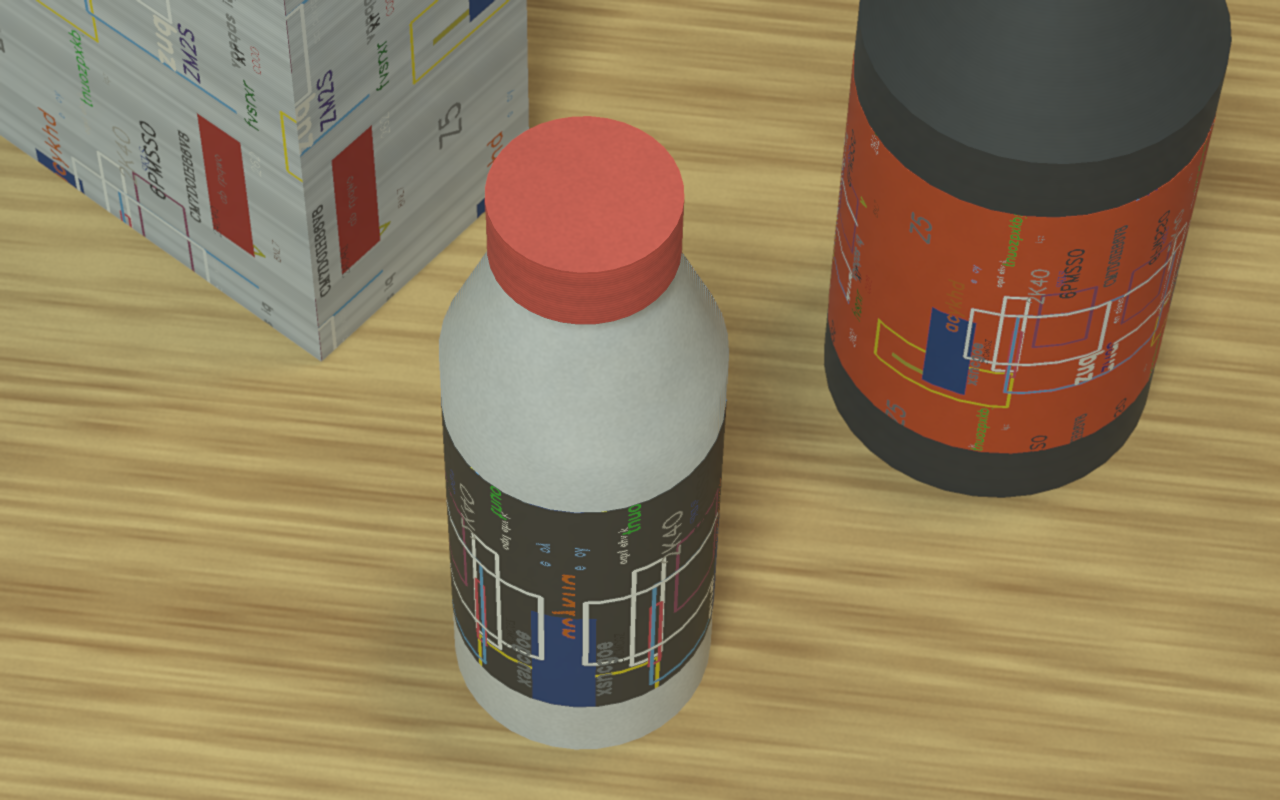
If you measured straight from the point at x=844, y=643 to the bottle seen at x=583, y=441 with a ruler, what would you get? Use a full sentence.
The point at x=844, y=643 and the bottle seen at x=583, y=441 sit about 107 mm from each other.
What depth would a depth sensor at the camera report for the point at x=525, y=194? Use a full sentence.
The point at x=525, y=194 is at a depth of 508 mm.
Compute the depth of the bottle seen at x=583, y=441 in camera coordinates. Use a full sentence.
The image puts the bottle seen at x=583, y=441 at a depth of 524 mm.
Judging by depth only, is the point at x=1031, y=248 nearer to the viewer than the point at x=673, y=146? Answer yes or no.
Yes.
Which lies at the greater depth: the point at x=570, y=270 or the point at x=1035, y=683? Use a full sentence.
Comparing the point at x=570, y=270 with the point at x=1035, y=683, the object at greater depth is the point at x=1035, y=683.
The point at x=844, y=643: more than 500 mm from the lens or not? Answer yes or no.
Yes.
Camera distance of the point at x=81, y=527? Use a full sentence.
The estimated depth of the point at x=81, y=527 from the camera is 625 mm.
